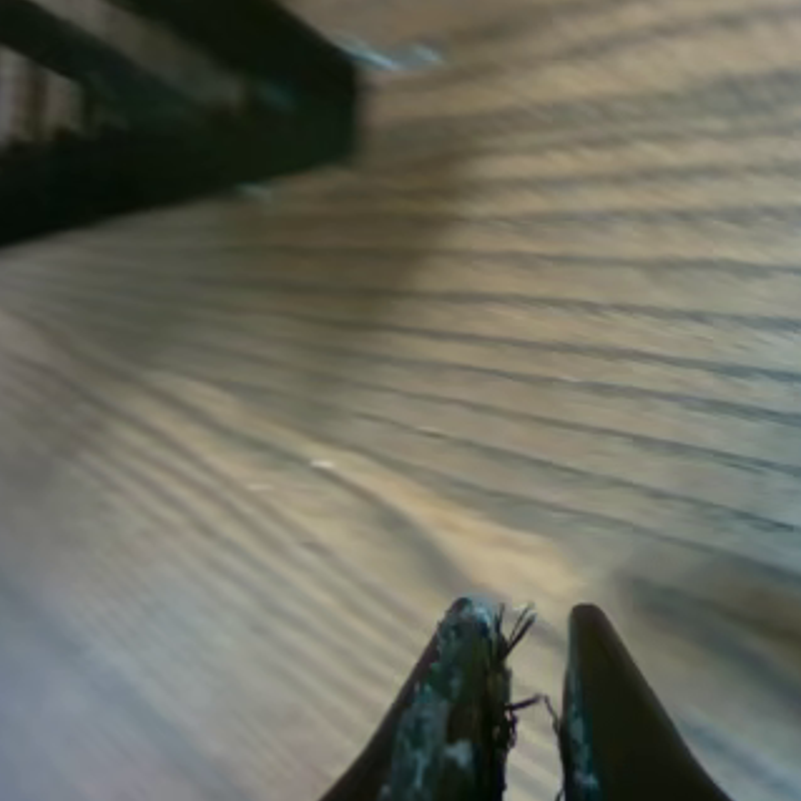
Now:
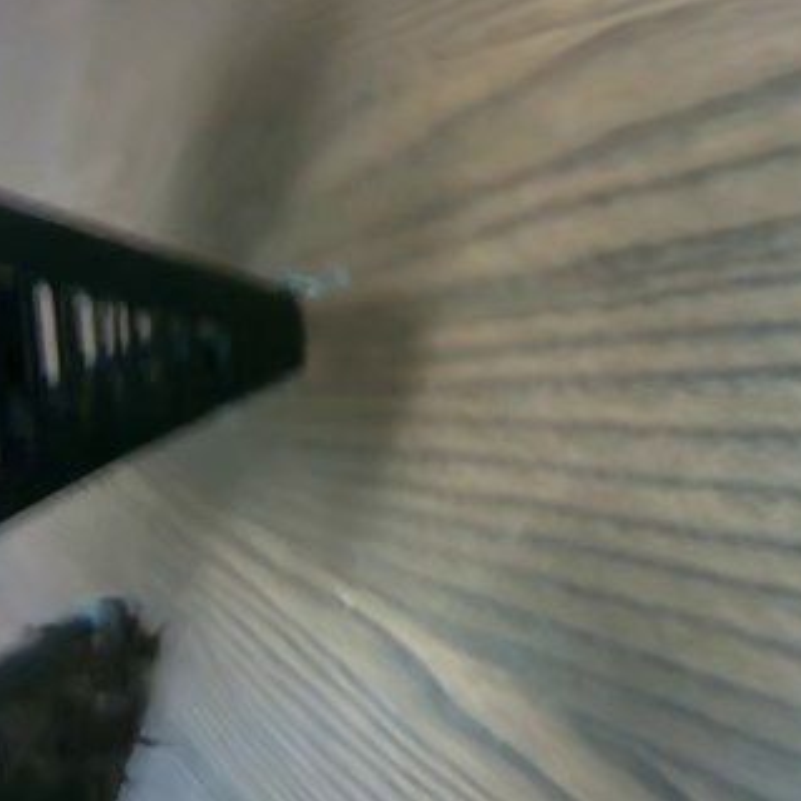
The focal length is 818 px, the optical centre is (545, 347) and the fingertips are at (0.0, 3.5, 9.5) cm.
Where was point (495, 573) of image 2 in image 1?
[535, 426]
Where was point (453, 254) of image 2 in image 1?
[520, 76]
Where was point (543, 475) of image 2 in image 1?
[616, 319]
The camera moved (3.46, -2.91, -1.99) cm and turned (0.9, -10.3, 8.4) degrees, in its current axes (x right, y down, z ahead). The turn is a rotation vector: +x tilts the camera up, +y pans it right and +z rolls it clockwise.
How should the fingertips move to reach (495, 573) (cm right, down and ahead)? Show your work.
Same point in image 1: (535, 426)
Lens distortion: small
With the camera's turn undone = (535, 426) rotated by (-0.9, 10.3, -8.4) degrees = (696, 430)
Disparity in x = 696 - 495 = 201 px
Pixels from centre = 696 - 545 = 151 px
Depth = (focal length * move right - pixels from centre * move ahead) / disparity = (818 * 3.46 - 151 * (-1.99)) / 201 = (2830.28 - (-300.49)) / 201 = 3130.77 / 201 = 15.6 cm
Right of the camera = (x - centre x) * depth / focal length = (495 - 545) * 15.6 / 818 = -1.0 cm
Down from the camera = (y - centre y) * depth / focal length = (573 - 347) * 15.6 / 818 = 4.3 cm
Offset = (right, down, depth) - fingertips = (-1.0, 4.3, 15.6) - (0.0, 3.5, 9.5) = (-1.0, 0.8, 6.1) cm
Would closing now pinch that exact spot? no
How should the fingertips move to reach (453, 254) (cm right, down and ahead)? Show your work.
Same point in image 1: (520, 76)
Lens distortion: small
With the camera's turn undone = (520, 76) rotated by (-0.9, 10.3, -8.4) degrees = (628, 84)
Disparity in x = 628 - 453 = 175 px
Pixels from centre = 628 - 545 = 83 px
Depth = (focal length * move right - pixels from centre * move ahead) / disparity = (818 * 3.46 - 83 * (-1.99)) / 175 = (2830.28 - (-165.17)) / 175 = 2995.45 / 175 = 17.1 cm
Right of the camera = (x - centre x) * depth / focal length = (453 - 545) * 17.1 / 818 = -1.9 cm
Down from the camera = (y - centre y) * depth / focal length = (254 - 347) * 17.1 / 818 = -1.9 cm
Offset = (right, down, depth) - fingertips = (-1.9, -1.9, 17.1) - (0.0, 3.5, 9.5) = (-1.9, -5.4, 7.6) cm
Would closing now pinch that exact spot? no
